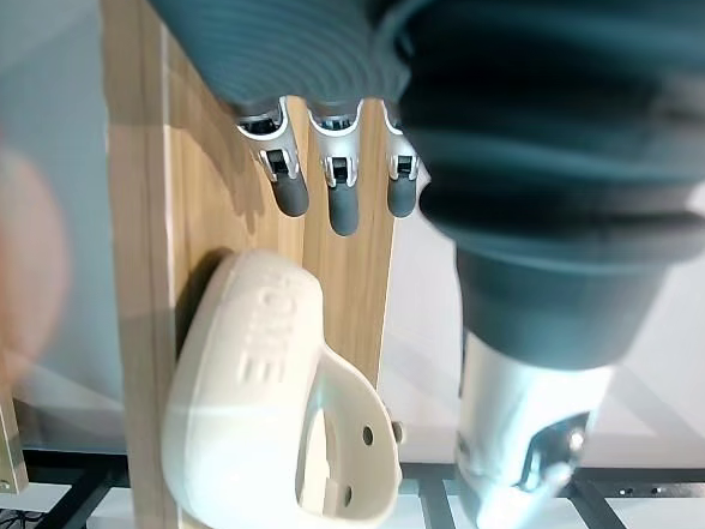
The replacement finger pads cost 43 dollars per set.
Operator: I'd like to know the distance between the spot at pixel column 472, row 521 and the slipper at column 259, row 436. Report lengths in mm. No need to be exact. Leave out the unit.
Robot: 70
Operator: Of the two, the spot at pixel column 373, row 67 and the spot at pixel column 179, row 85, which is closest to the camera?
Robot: spot at pixel column 373, row 67
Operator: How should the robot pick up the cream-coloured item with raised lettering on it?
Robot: Grip it gently by the edge of its opening and lift it slowly clear of the wooden board.
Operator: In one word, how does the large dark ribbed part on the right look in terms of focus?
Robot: Blurry
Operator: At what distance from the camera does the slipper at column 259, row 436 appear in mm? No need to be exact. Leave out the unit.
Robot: 94
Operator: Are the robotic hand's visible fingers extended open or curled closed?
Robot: extended open
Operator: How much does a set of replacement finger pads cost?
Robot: 43 dollars
